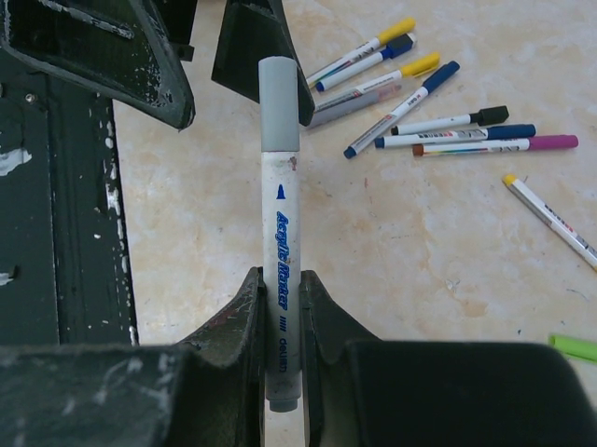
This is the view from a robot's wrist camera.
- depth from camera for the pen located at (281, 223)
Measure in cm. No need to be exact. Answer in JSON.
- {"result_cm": 12}
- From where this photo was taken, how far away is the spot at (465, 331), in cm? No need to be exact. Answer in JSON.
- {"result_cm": 29}
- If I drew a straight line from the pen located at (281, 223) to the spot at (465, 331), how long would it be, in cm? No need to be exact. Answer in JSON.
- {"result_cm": 24}
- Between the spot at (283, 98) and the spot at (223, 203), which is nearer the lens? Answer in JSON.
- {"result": "spot at (283, 98)"}
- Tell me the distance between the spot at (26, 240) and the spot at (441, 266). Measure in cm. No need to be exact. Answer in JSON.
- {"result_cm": 37}
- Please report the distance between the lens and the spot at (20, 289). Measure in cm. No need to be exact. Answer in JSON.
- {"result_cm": 32}
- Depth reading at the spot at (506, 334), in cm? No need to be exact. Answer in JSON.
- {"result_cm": 29}
